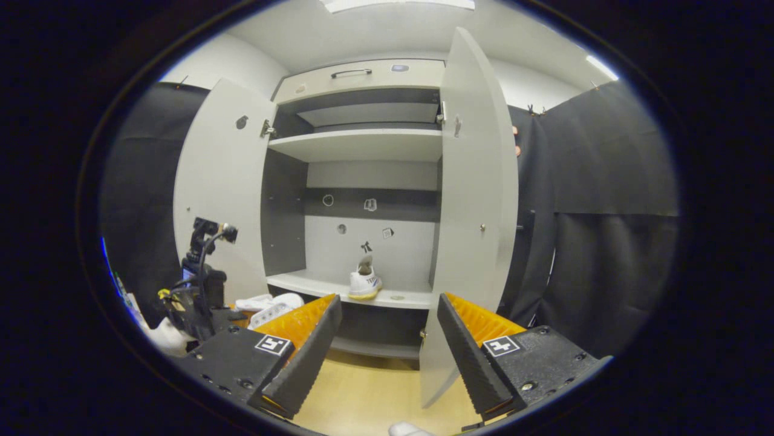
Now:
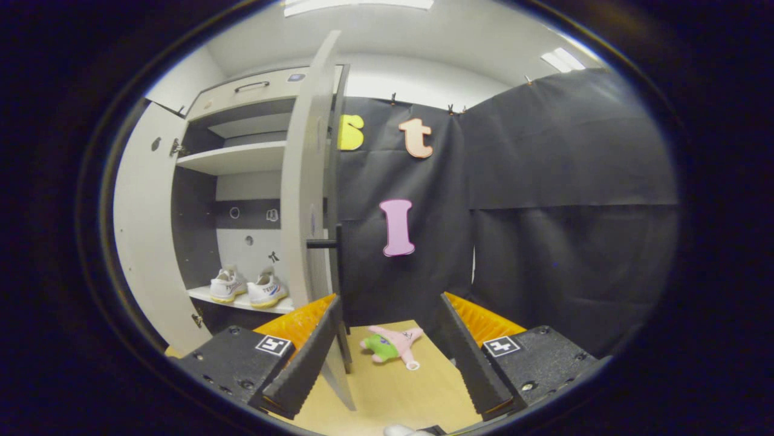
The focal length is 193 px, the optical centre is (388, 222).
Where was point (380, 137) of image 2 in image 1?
hidden
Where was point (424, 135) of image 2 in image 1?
[514, 135]
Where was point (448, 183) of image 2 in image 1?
[536, 184]
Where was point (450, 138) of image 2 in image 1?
[535, 139]
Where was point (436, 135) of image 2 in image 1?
[522, 135]
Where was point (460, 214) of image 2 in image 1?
[545, 216]
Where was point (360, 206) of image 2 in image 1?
hidden
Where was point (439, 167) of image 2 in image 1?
[527, 168]
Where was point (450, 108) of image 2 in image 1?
[530, 108]
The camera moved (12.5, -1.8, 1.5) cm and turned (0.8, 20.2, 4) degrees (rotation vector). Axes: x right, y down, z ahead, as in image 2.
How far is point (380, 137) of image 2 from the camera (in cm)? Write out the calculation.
In image 1: hidden, so can't triangulate
Depth by eye: about 98.0 cm
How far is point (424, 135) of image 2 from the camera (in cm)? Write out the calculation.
In image 1: (514, 135)
Lens distortion: too large to triangulate
Depth by eye: about 102.2 cm
